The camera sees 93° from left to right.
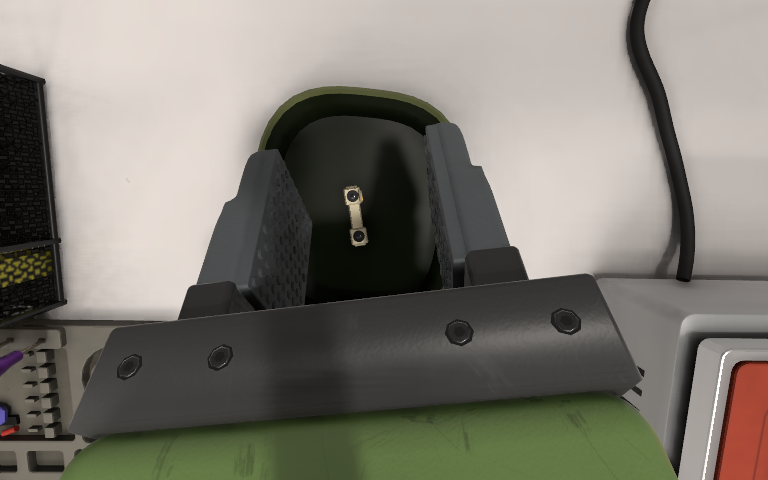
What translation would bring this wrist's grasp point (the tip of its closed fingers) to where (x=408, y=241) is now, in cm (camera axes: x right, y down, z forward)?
(2.0, 2.2, 5.7)

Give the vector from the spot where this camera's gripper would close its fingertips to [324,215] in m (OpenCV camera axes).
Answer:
(-0.022, 0.009, 0.054)

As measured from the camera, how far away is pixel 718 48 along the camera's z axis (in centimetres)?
18.1

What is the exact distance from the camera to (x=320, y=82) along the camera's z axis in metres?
0.177

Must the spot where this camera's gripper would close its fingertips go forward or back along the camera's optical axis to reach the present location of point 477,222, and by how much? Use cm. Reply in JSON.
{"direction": "back", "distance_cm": 4.5}

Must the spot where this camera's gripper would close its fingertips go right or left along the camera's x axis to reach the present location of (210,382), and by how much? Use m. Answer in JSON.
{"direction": "left", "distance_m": 0.022}

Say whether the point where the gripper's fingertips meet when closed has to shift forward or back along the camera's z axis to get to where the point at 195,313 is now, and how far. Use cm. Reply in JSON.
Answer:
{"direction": "back", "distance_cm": 5.0}

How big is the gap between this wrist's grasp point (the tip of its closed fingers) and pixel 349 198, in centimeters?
4.8

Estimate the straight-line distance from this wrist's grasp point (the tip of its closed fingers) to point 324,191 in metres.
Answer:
0.056

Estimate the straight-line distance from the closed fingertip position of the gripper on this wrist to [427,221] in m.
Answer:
0.065

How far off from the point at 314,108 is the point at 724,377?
18.6 centimetres

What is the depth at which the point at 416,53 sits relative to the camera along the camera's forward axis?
17.7cm

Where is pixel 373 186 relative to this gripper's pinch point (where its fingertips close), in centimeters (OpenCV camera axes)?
(0.3, -0.6, 5.3)

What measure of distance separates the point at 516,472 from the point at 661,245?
0.198 m

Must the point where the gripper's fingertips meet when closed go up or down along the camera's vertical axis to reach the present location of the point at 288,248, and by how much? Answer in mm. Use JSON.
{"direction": "down", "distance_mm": 24}

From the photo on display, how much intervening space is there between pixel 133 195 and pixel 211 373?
15.7cm

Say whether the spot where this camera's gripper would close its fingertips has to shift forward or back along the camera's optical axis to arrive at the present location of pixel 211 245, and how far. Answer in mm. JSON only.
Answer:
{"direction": "back", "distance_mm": 36}

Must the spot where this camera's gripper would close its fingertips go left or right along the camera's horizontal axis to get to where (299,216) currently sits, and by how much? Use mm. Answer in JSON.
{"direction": "left", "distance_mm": 22}

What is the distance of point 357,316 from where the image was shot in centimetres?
6.7

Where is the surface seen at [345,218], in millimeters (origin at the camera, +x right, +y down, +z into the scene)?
(-19, -11, 184)
